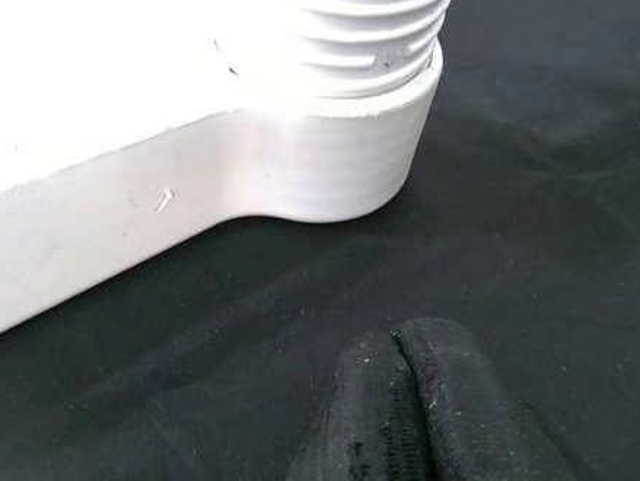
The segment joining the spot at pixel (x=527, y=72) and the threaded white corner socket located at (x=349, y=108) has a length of 134 mm.
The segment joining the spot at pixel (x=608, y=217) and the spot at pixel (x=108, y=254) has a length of 161 mm.
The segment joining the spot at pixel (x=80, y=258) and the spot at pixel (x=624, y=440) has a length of 150 mm.
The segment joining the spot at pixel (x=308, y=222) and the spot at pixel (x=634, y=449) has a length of 114 mm.
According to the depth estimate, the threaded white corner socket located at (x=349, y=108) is 158 mm from the camera.
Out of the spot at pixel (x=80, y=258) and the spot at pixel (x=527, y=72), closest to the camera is the spot at pixel (x=80, y=258).
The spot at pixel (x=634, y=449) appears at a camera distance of 149 mm.
